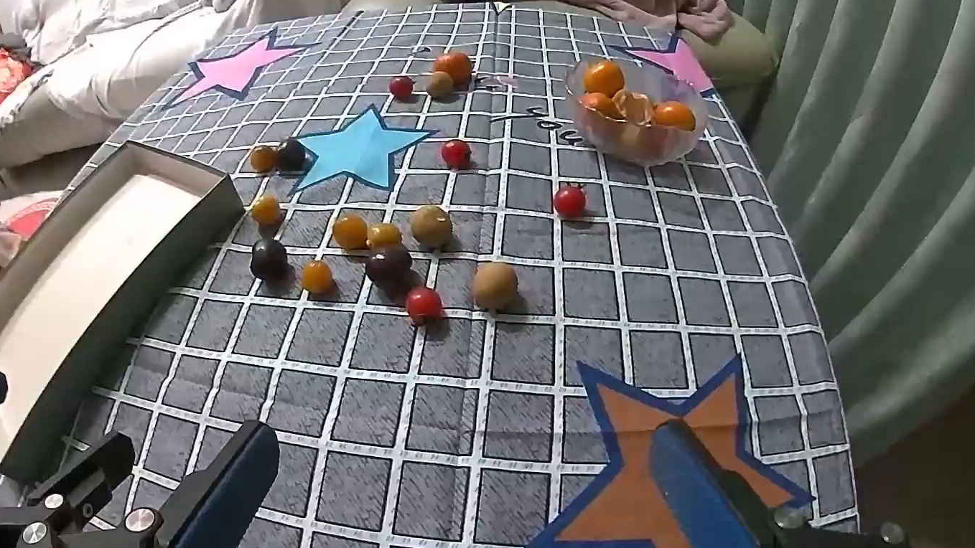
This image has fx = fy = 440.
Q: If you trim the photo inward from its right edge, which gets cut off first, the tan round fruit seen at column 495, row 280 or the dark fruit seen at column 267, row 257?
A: the tan round fruit
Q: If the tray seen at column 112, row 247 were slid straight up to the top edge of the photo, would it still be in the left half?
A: yes
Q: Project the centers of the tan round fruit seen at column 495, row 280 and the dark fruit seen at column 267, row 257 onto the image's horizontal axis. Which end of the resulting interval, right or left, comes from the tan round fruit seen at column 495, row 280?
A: right
